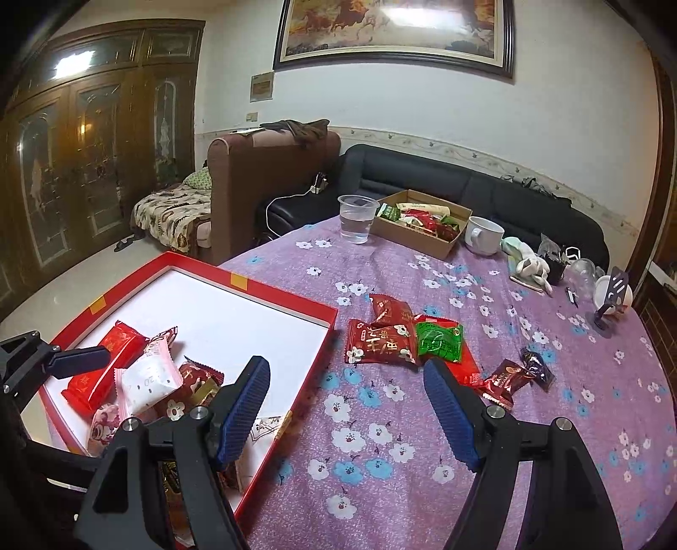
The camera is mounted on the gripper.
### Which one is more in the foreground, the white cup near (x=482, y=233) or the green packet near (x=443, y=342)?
the green packet

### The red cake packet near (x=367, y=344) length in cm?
~7.1 cm

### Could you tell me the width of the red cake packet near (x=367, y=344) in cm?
~3.5 cm

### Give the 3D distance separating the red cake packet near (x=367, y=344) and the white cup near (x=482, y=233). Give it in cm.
~37.2 cm

